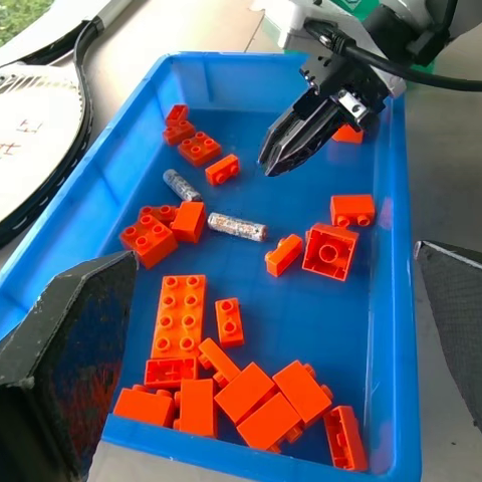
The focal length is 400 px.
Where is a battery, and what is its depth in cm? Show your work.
Pixel: (223, 223)
Edges: (208, 219), (267, 235)
Apparent size = √((267 − 208)² + (235 − 219)²) = 61 px
Real size ≈ 4.6 cm
Depth = focal length × real size ÷ apparent size = 400 × 4.6 ÷ 61 = 30.2 cm
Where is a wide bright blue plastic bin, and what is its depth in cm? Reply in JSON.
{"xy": [349, 328], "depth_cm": 24.6}
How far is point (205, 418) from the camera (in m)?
0.206
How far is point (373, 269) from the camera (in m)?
0.265
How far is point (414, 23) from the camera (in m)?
0.256
